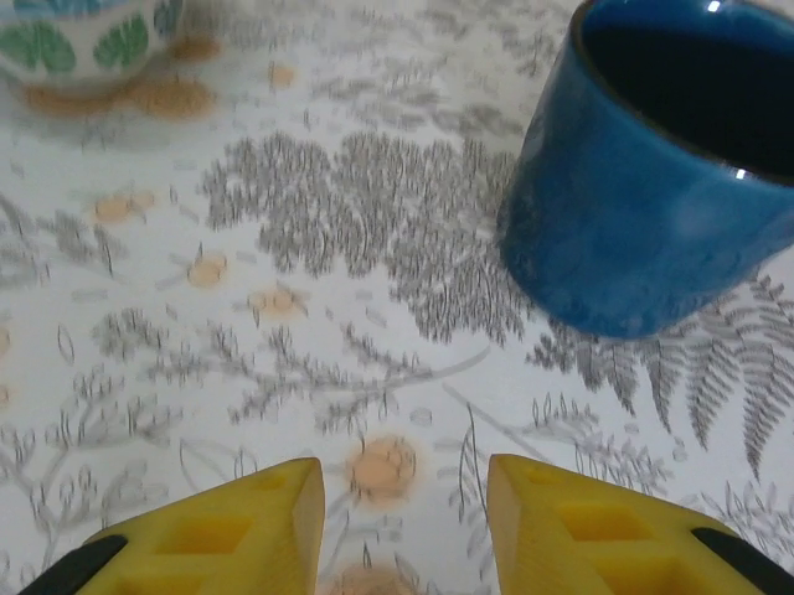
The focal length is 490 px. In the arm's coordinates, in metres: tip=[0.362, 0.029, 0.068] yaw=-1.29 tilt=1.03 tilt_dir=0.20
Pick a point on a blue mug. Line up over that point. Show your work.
Blue mug: pixel (659, 172)
Going straight down, the gripper lands at: (382, 526)
Gap right in the picture ≈ 0.058 m
Gap up in the picture ≈ 0.064 m
Picture right, in the arm's axes = (cos(yaw), sin(yaw)) = (cos(-1.29), sin(-1.29)) = (0.277, -0.961)
Picture up, in the arm's axes = (-sin(yaw), cos(yaw)) = (0.961, 0.277)
Move = gap right * picture right + gap up * picture up = 0.058 * (0.277, -0.961) + 0.064 * (0.961, 0.277) = (0.078, -0.038) m
Target = tip + move = (0.362, 0.029) + (0.078, -0.038) = (0.440, -0.009) m
Distance to move = sqrt(0.078^2 + (-0.038)^2) = 0.087 m
Lined up already (within 0.02 m)? 0.087 >= 0.02, so no
